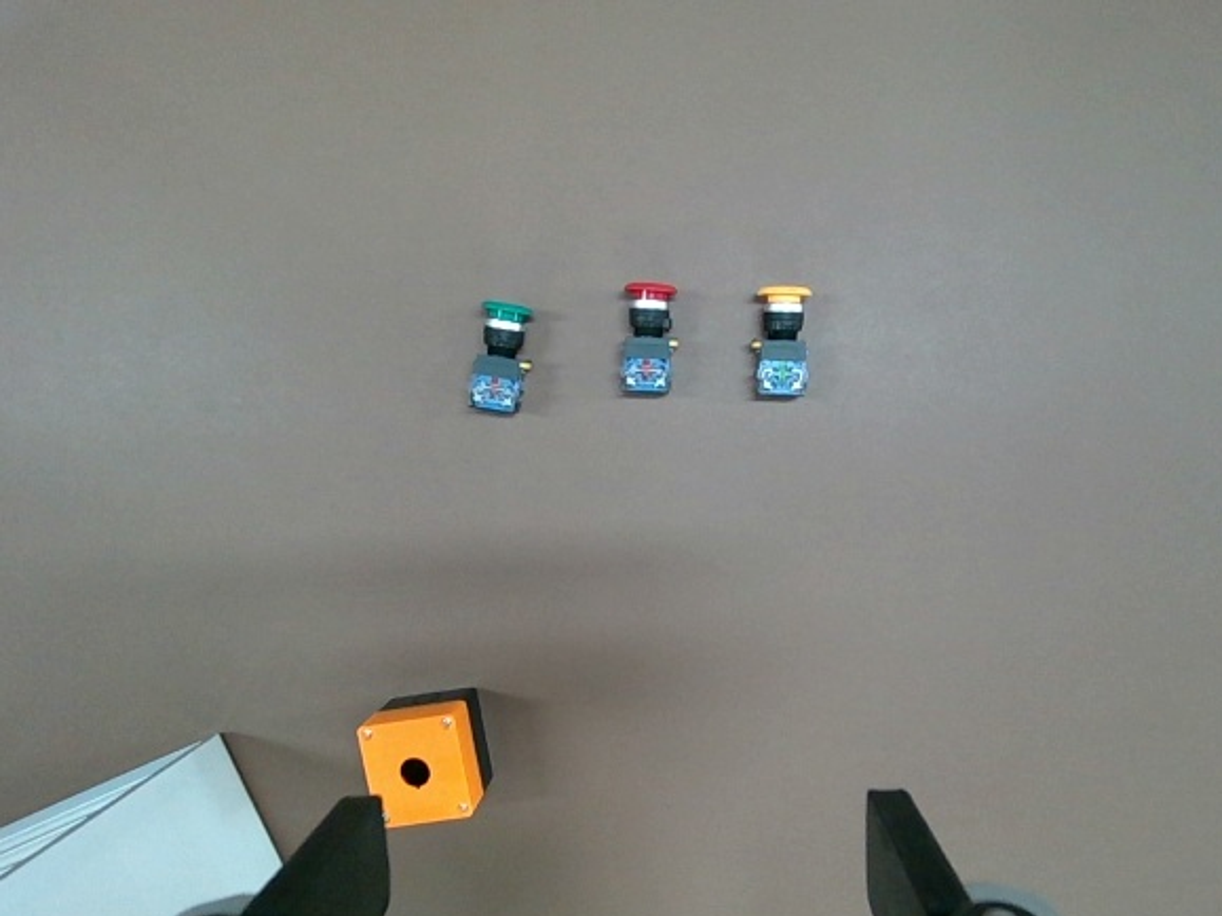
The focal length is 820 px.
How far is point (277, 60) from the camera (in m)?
0.589
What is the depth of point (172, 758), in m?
0.620
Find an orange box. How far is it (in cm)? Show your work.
Pixel: (427, 756)
Edges: (363, 774), (483, 751)
Span in pixels = √((483 − 363)² + (774 − 751)²) = 122 px
True span ≈ 8.5 cm
Depth = focal length × true span / span in pixels = 820 × 8.5 / 122 = 57.1 cm
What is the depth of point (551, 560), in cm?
62.9
